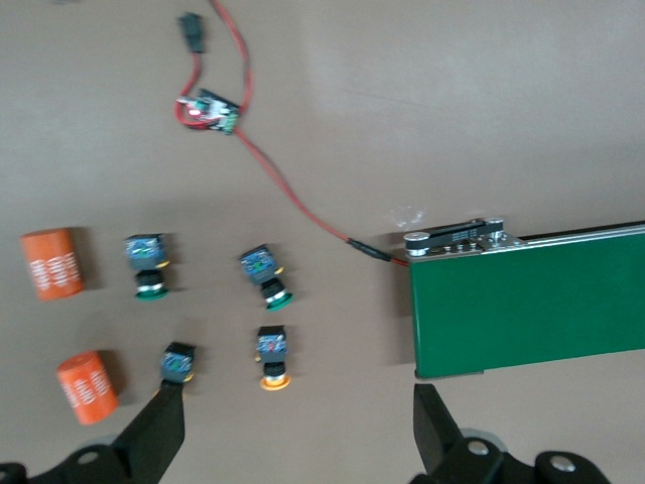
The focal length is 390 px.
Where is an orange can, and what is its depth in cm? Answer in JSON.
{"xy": [47, 249], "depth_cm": 44.4}
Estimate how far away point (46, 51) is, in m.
0.423
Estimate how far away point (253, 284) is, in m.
0.506
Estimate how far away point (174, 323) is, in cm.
51.7
